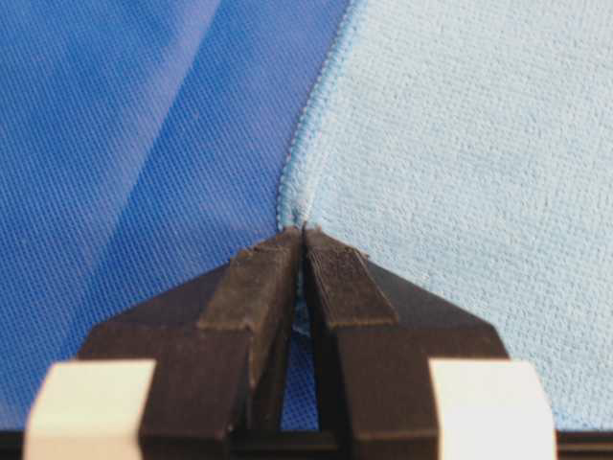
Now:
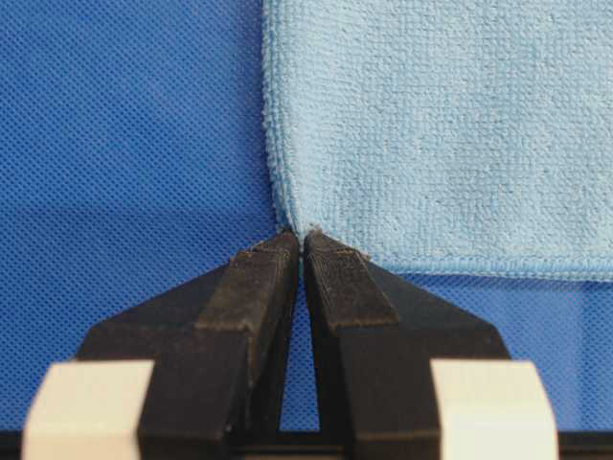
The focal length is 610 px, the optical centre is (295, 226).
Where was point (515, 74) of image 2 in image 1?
out of view
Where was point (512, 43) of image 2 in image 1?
out of view
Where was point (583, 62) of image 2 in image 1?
out of view
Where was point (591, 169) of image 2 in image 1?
out of view
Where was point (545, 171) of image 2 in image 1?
out of view
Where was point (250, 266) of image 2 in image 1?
on the gripper
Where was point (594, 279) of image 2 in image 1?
out of view
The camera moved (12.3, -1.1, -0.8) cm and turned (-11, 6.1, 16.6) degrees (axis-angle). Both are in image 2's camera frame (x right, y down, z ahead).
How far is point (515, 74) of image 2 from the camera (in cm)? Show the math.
Match in image 1: out of view, so can't triangulate
Depth ≈ 16.5 cm
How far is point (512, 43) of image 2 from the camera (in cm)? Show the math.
Match in image 1: out of view, so can't triangulate
Depth ≈ 16.5 cm
